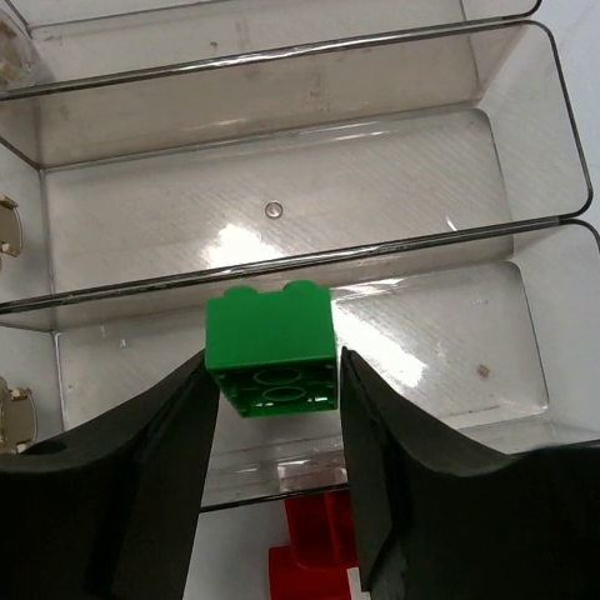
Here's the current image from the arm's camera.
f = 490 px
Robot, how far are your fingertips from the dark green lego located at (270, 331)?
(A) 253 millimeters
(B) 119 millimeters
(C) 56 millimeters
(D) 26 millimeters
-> (D)
